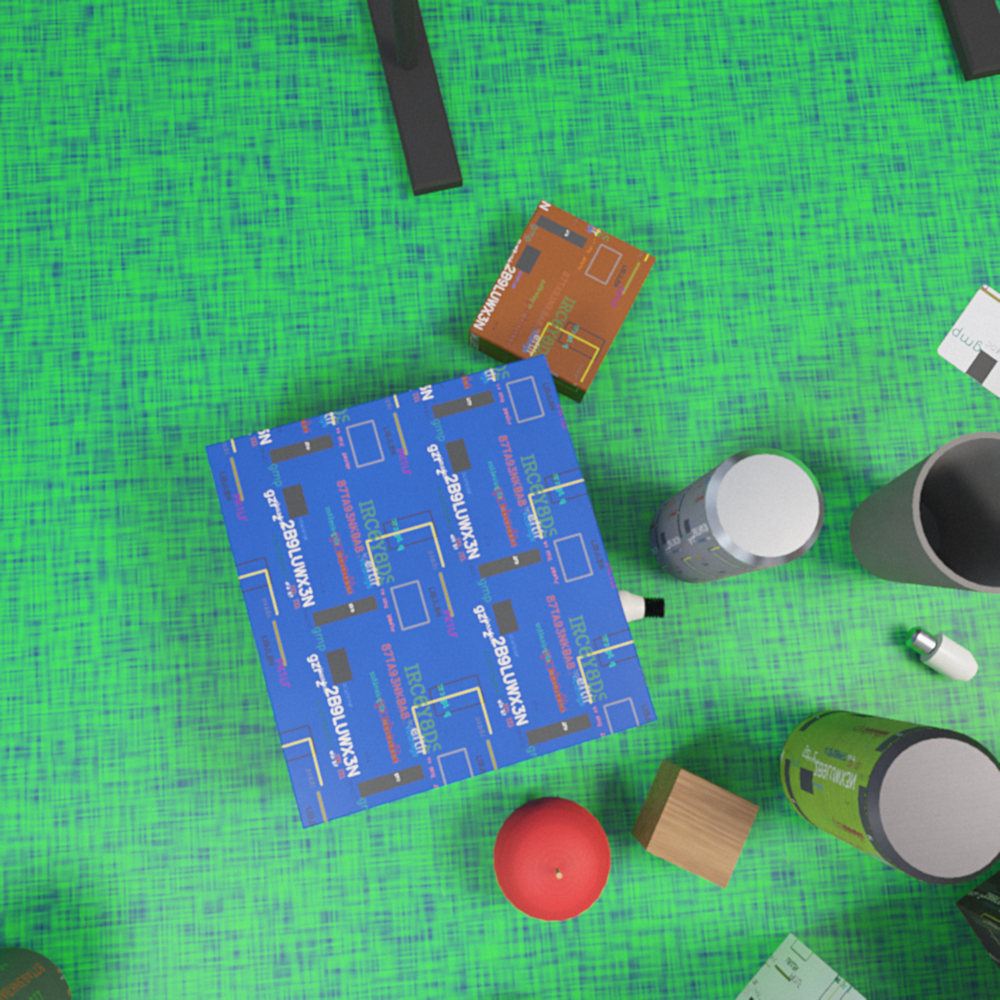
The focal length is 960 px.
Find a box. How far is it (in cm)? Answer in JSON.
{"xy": [427, 589], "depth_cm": 45.3}
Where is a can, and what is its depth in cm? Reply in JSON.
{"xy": [738, 518], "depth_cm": 41.5}
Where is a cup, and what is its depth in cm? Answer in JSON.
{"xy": [945, 520], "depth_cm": 54.4}
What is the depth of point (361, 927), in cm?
51.0
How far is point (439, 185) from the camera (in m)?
0.56
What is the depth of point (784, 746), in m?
0.53
